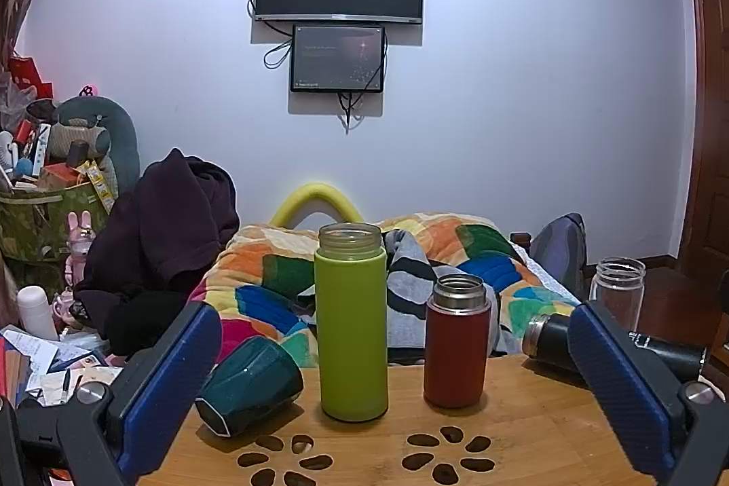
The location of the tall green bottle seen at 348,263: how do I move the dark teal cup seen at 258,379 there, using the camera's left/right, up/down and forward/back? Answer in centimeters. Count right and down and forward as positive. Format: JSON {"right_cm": 8, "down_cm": -10, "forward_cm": 1}
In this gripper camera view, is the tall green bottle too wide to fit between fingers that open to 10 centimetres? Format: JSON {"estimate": false}
